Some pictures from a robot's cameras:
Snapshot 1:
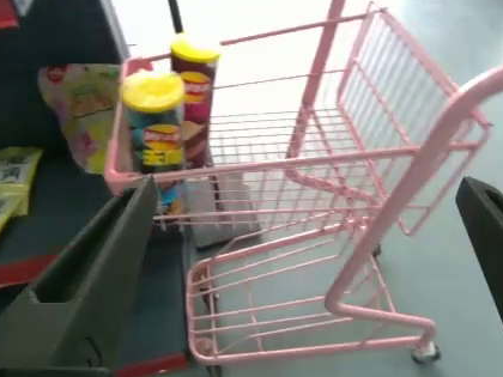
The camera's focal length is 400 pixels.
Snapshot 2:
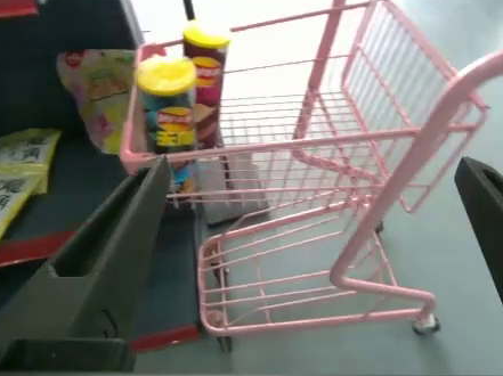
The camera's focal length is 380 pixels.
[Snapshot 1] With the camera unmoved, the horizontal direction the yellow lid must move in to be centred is right.
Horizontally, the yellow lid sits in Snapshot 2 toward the left.
